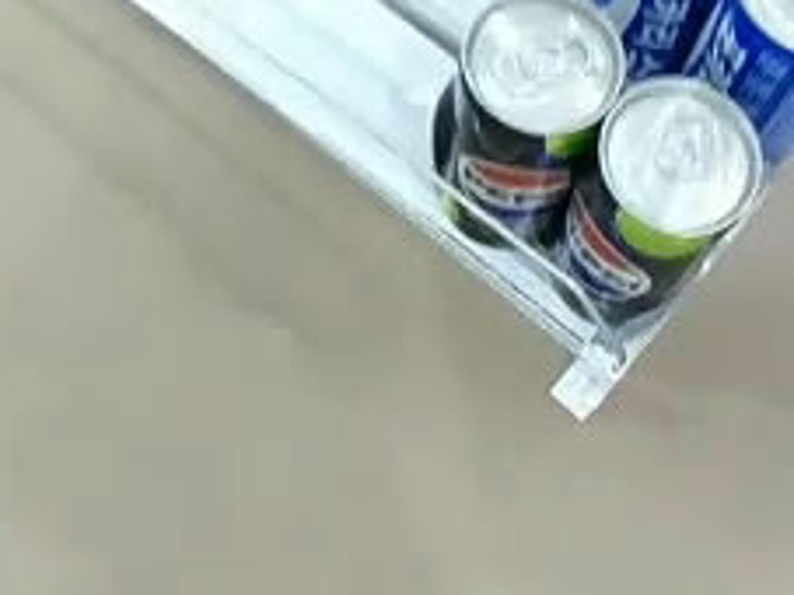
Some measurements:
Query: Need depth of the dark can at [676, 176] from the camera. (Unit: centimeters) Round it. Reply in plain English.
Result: The distance from the camera to the dark can at [676, 176] is 37 centimeters.
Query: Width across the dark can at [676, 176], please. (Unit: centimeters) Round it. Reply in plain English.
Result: The span of the dark can at [676, 176] from edge to edge is 5 centimeters.
